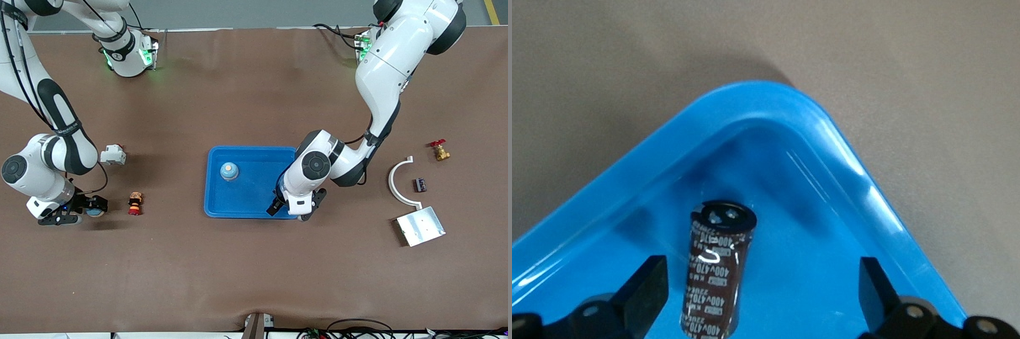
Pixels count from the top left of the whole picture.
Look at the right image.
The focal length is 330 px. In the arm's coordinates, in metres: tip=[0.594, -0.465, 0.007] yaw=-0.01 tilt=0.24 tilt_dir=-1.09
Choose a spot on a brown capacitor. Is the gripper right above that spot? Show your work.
Brown capacitor: pixel (717, 269)
Going straight down, the gripper lands at: (761, 262)
Offset right in the picture ≈ -0.020 m
Offset up in the picture ≈ 0.018 m (as if seen from straight overhead; perspective puts the point's pixel below the landing spot)
Picture right, in the arm's axes = (cos(yaw), sin(yaw)) = (cos(-0.01), sin(-0.01)) = (1.000, -0.010)
Picture up, in the arm's axes = (-sin(yaw), cos(yaw)) = (0.010, 1.000)
Move = offset right × picture right + offset up × picture up = -0.020 × (1.000, -0.010) + 0.018 × (0.010, 1.000) = (-0.020, 0.018) m
Target = tip + move = (0.594, -0.465) + (-0.020, 0.018) = (0.574, -0.447) m
Length of the move = √((-0.020)² + 0.018²) = 0.027 m
Lined up (within 0.02 m)? 0.027 ≥ 0.02, so no
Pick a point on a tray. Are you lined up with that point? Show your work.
Tray: pixel (790, 114)
Going straight down, the gripper lands at: (761, 262)
Offset right in the picture ≈ 0.011 m
Offset up in the picture ≈ 0.086 m
Picture right, in the arm's axes = (cos(yaw), sin(yaw)) = (cos(-0.01), sin(-0.01)) = (1.000, -0.010)
Picture up, in the arm's axes = (-sin(yaw), cos(yaw)) = (0.010, 1.000)
Move = offset right × picture right + offset up × picture up = 0.011 × (1.000, -0.010) + 0.086 × (0.010, 1.000) = (0.012, 0.086) m
Target = tip + move = (0.594, -0.465) + (0.012, 0.086) = (0.606, -0.379) m
Length of the move = √(0.012² + 0.086²) = 0.087 m
Lined up (within 0.02 m)? 0.087 ≥ 0.02, so no
